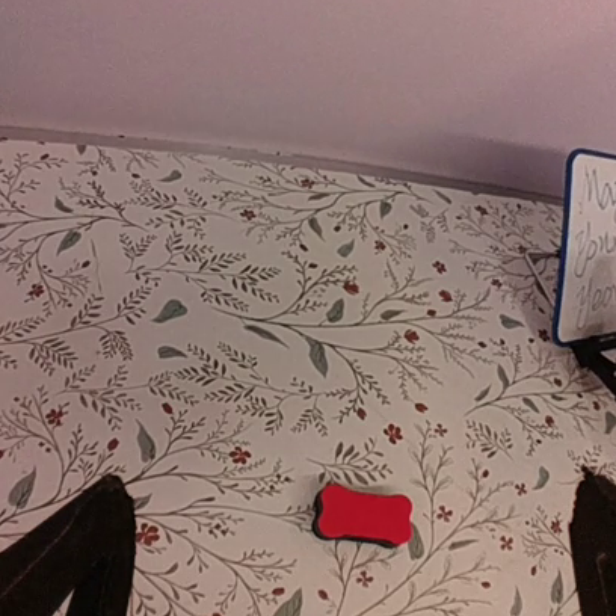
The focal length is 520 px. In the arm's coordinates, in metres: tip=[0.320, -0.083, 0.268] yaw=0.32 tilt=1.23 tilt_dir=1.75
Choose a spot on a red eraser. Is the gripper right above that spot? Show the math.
Red eraser: at (348, 514)
Spot straight below the gripper: (209, 596)
Offset right in the image ≈ 0.089 m
Offset up in the image ≈ 0.068 m
Image right, in the arm's axes = (cos(yaw), sin(yaw)) = (cos(0.32), sin(0.32)) = (0.949, 0.315)
Image up, in the arm's axes = (-sin(yaw), cos(yaw)) = (-0.315, 0.949)
Move = offset right × image right + offset up × image up = 0.089 × (0.949, 0.315) + 0.068 × (-0.315, 0.949) = (0.063, 0.093) m
Goal = tip + move = (0.320, -0.083) + (0.063, 0.093) = (0.383, 0.010) m
Distance to move = √(0.063² + 0.093²) = 0.112 m
Lined up (within 0.02 m)? 0.112 ≥ 0.02, so no
